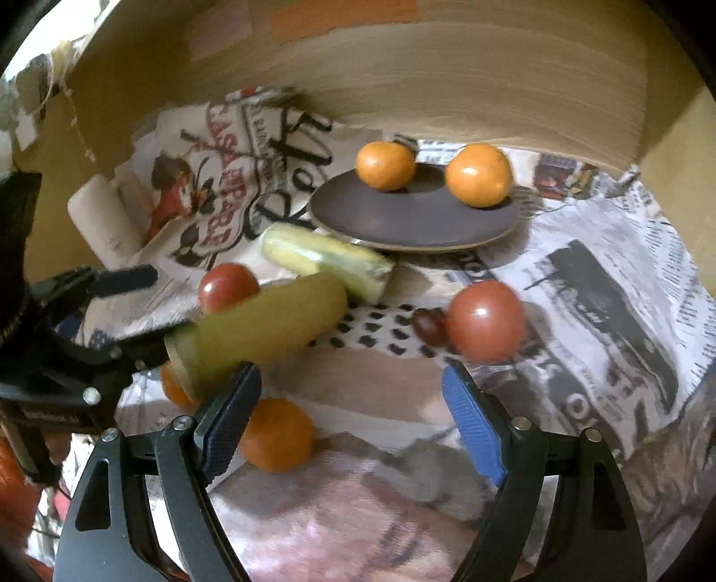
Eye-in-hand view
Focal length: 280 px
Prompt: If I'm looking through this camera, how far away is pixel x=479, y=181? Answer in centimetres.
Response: 20.6 centimetres

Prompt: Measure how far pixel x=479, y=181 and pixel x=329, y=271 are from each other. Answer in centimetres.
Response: 15.2 centimetres

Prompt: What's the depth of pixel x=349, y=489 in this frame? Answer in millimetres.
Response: 108 millimetres

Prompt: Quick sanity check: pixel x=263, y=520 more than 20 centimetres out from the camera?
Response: No

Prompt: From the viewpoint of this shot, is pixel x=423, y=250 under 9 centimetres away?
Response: No

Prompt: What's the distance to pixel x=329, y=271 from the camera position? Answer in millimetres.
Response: 178 millimetres

